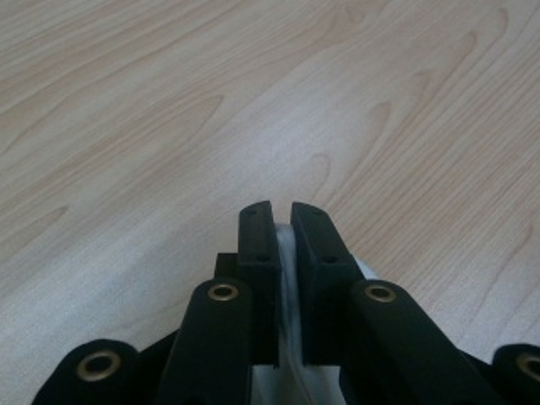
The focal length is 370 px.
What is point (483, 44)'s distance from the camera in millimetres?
232

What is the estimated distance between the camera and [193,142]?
18.8 centimetres

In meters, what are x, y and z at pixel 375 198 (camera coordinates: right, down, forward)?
(0.051, -0.002, 0.184)

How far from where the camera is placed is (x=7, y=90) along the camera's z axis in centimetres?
19.0

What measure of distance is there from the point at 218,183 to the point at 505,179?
0.481ft

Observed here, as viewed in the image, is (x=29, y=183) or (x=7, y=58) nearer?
(x=29, y=183)

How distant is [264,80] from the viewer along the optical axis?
207 mm

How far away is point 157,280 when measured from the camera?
159mm

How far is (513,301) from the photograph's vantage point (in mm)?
170

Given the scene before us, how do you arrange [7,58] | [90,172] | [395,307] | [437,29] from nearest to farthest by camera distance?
[395,307]
[90,172]
[7,58]
[437,29]

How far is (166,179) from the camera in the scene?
0.178 meters

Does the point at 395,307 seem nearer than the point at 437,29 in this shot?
Yes

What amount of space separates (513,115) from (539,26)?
0.252ft

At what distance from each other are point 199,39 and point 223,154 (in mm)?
80

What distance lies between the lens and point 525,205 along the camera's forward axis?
191 mm

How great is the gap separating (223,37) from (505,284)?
0.643ft

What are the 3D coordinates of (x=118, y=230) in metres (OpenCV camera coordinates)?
(-0.070, 0.013, 0.166)
